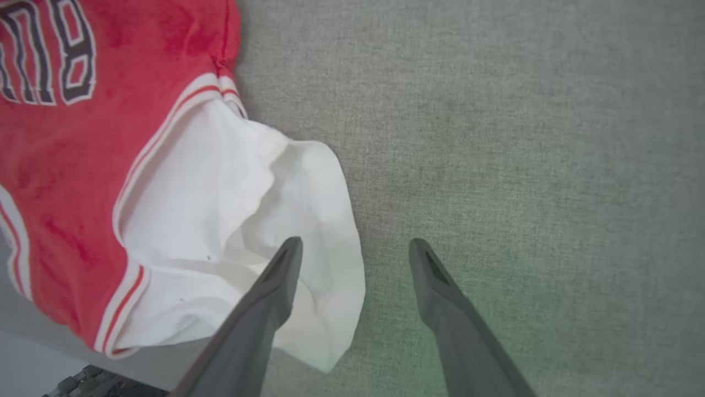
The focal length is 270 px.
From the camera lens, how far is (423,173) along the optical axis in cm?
12.9

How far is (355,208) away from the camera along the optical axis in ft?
0.433

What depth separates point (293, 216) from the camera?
125 millimetres

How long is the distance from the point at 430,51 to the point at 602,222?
0.360 feet

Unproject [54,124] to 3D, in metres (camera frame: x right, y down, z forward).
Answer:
(-0.168, -0.041, 0.148)

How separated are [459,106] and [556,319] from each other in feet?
0.340

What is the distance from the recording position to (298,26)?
14.7cm

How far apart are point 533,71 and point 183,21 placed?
0.172m

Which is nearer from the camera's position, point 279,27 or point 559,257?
point 559,257

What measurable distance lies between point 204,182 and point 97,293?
8.4cm

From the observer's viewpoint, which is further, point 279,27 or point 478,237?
point 279,27

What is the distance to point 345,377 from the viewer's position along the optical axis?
0.431 feet

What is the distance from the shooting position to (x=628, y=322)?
11.2 cm

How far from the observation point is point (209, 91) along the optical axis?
125 millimetres

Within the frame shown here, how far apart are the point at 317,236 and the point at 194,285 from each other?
0.060 metres

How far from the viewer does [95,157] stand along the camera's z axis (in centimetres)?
14.2

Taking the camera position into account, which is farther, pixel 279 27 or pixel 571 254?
pixel 279 27

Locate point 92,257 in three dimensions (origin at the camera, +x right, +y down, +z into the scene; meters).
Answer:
(-0.137, 0.032, 0.141)

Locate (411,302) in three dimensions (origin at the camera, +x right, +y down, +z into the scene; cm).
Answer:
(2.7, 4.9, 12.6)

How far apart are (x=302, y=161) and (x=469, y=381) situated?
0.099 meters

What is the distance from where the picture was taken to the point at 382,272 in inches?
5.07
